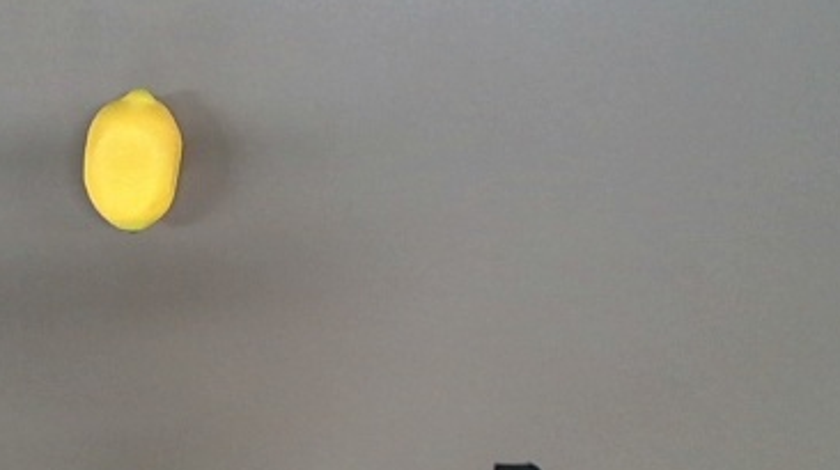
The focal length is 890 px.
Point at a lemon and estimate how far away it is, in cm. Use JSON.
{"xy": [134, 138], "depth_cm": 53.7}
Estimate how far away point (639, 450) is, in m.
0.623
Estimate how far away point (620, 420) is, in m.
0.620
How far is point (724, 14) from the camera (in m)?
0.571
